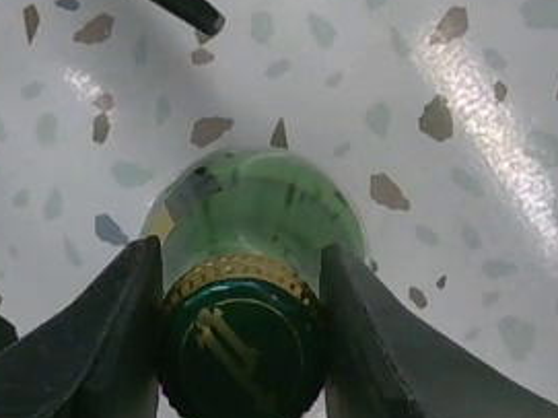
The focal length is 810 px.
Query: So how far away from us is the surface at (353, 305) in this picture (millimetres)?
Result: approximately 114 millimetres
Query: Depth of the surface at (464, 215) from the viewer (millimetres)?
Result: approximately 356 millimetres
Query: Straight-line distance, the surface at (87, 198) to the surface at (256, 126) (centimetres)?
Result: approximately 9 centimetres
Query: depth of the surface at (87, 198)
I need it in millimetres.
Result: approximately 378 millimetres
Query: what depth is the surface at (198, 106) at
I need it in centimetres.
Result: approximately 37 centimetres
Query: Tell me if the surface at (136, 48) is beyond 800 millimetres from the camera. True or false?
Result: false
